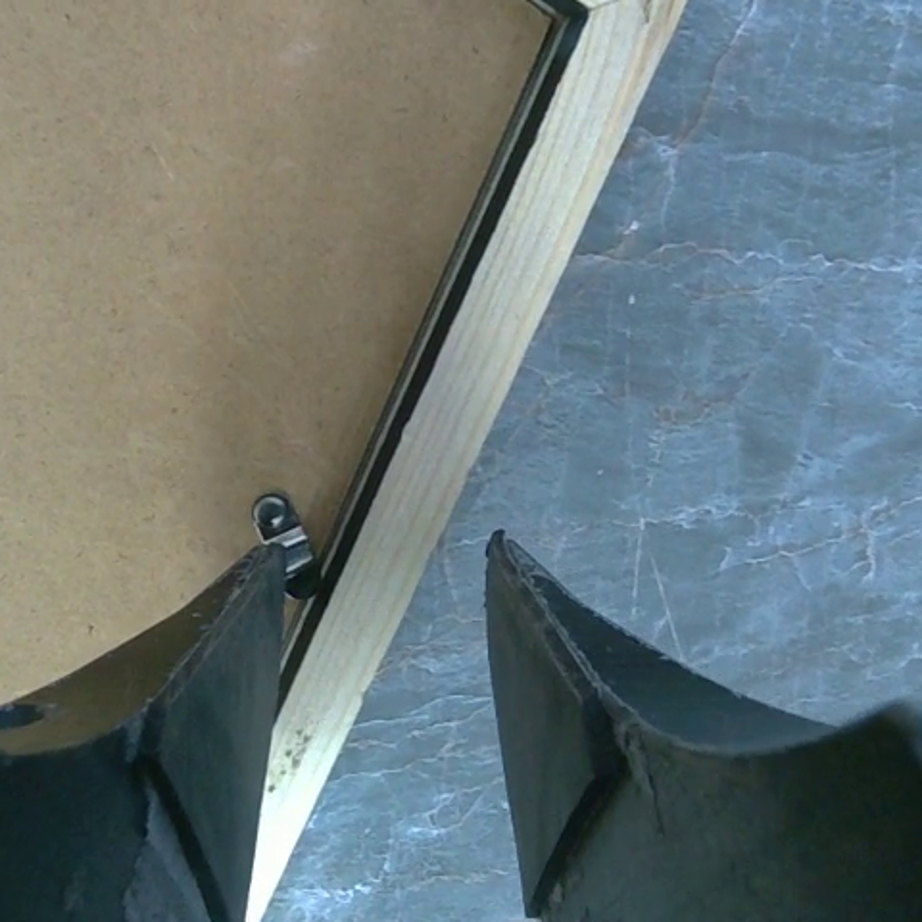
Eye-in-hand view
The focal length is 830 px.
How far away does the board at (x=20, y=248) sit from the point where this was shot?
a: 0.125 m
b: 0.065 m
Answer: a
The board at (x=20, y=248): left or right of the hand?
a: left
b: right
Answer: a
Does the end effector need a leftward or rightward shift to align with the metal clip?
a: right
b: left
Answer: b
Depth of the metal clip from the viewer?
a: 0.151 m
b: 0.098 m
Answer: a
